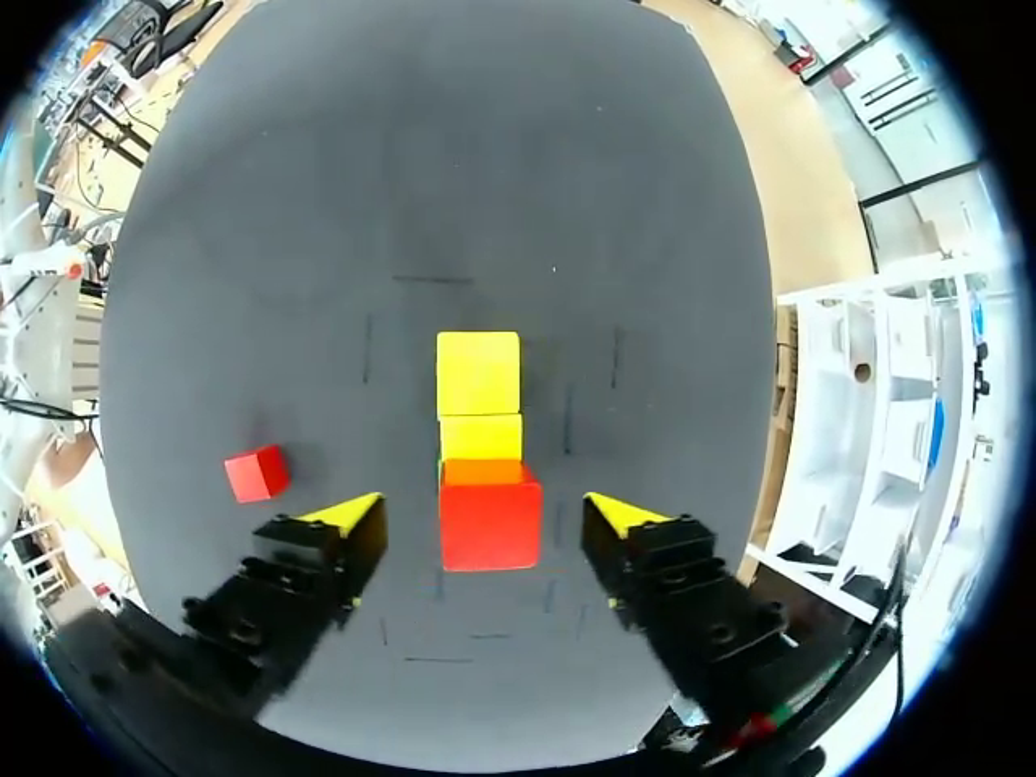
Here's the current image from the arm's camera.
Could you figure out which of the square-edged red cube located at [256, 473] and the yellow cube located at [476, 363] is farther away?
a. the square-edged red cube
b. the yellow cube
a
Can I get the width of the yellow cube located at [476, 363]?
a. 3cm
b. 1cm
a
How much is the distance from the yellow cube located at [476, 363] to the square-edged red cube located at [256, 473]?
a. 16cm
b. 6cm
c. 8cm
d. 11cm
a
